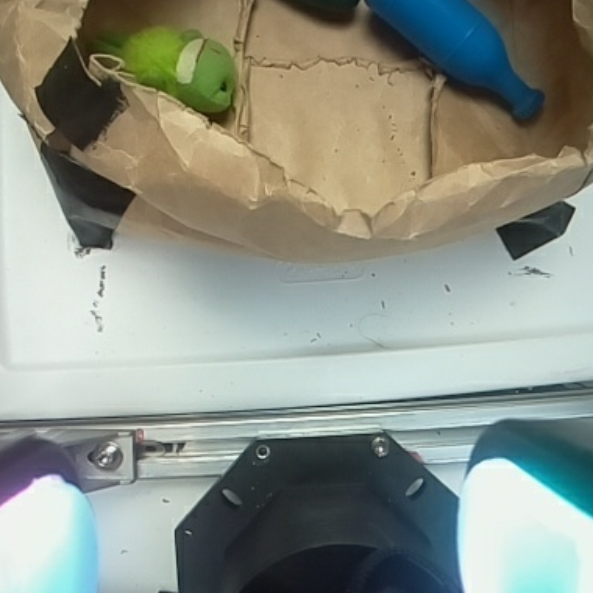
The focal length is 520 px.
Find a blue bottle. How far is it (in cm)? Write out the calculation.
Location: (445, 27)
Edge pixels: (437, 65), (483, 14)
Span in pixels = sqrt((483 - 437)^2 + (65 - 14)^2) = 69 px
Physical span: about 3.3 cm
Depth = focal length * physical span / span in pixels = 520 * 3.3 / 69 = 24.9 cm
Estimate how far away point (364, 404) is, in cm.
28.2
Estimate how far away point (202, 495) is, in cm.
28.4
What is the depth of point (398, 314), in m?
0.283
